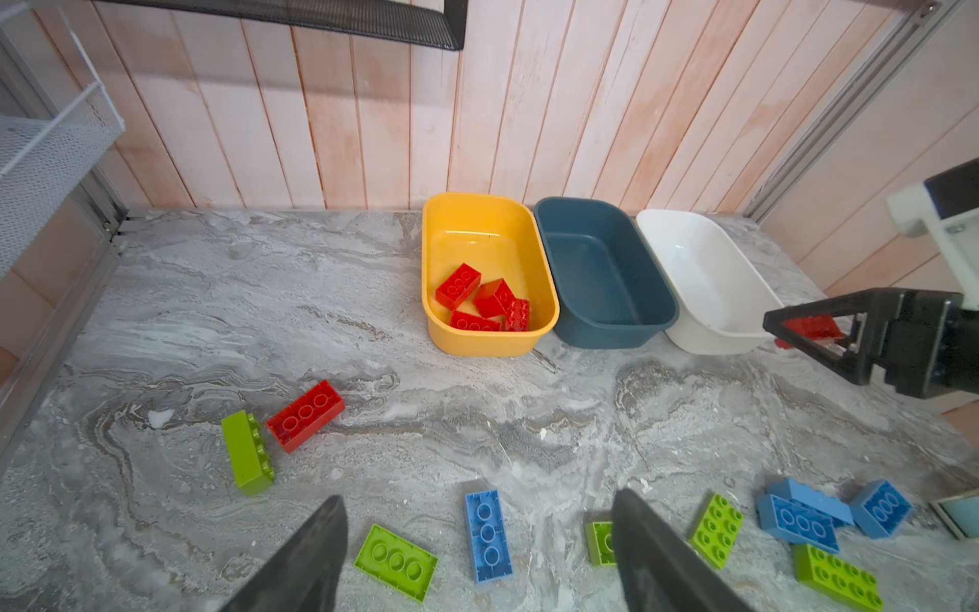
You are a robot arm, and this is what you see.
Q1. What lateral correction lines the TCP up with the blue lego at (491, 551)? [cm] Roughly is fine.
A1. 1 centimeter right.

Q2. Calculate the tool-frame translation, excluding approach, that aligns the gripper with the green lego at (392, 559). [cm] Roughly is fine.
A2. I'd say 7 centimeters left and 22 centimeters down.

Q3. Self-check: in my camera frame, up or down to aim at the blue lego at (491, 551)?
A3. The gripper should go down.

Q4. What's the sideways correction so the jaws line up with the red lego at (293, 426)? [cm] Roughly is fine.
A4. For the red lego at (293, 426): 18 centimeters left.

Q5. Along the approach axis only, how far from the fingertips to the green lego at (392, 559)? [cm] Roughly is fine.
A5. About 11 centimeters.

Q6. How far ahead of the fingertips, along the approach axis, is the red lego at (293, 426)? [cm] Roughly is fine.
A6. Roughly 19 centimeters ahead of the tips.

Q7. How far is it, along the gripper's heading, from the fingertips to the blue lego at (491, 551)? [cm] Roughly is fine.
A7. Roughly 12 centimeters ahead of the tips.

